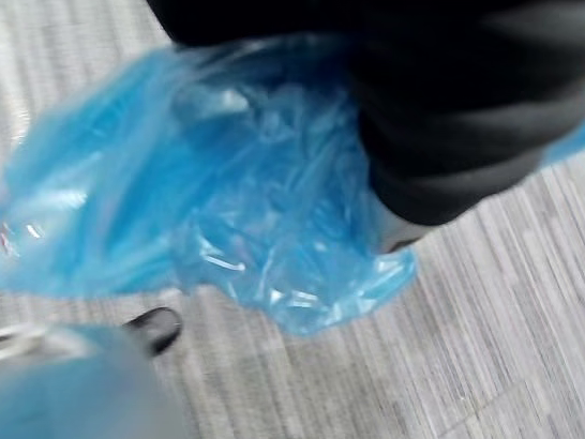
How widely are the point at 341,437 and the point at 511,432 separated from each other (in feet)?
1.323

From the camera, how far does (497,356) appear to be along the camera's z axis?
27.42 inches

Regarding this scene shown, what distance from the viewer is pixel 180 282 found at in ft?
0.424

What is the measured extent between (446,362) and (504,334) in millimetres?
173

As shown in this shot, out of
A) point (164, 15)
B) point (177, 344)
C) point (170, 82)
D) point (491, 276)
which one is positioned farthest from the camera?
point (491, 276)

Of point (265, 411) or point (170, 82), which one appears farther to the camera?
point (265, 411)

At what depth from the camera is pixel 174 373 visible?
0.519 metres

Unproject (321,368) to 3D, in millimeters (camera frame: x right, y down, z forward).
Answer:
(55, 272, 588)

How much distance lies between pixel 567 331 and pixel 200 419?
0.863 meters

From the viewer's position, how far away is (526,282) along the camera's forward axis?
759 millimetres

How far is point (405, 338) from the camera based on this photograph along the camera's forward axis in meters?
0.647

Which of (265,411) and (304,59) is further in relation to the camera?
(265,411)

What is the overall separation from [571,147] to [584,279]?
1.070 metres

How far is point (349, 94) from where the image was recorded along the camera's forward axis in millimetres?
66

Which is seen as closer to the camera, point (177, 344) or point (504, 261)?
point (177, 344)

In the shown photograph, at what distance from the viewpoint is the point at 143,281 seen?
12.9cm

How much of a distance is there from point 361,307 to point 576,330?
973 millimetres

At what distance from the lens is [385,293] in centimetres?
13.5

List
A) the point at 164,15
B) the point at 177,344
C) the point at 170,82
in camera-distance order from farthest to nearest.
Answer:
the point at 177,344, the point at 170,82, the point at 164,15

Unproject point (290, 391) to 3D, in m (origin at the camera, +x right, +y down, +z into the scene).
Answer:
(-0.001, 0.299, 0.564)

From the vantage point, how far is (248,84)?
8.2 centimetres

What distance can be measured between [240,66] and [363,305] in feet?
0.324

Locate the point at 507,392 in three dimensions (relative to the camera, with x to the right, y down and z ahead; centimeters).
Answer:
(47.4, 38.1, 68.5)
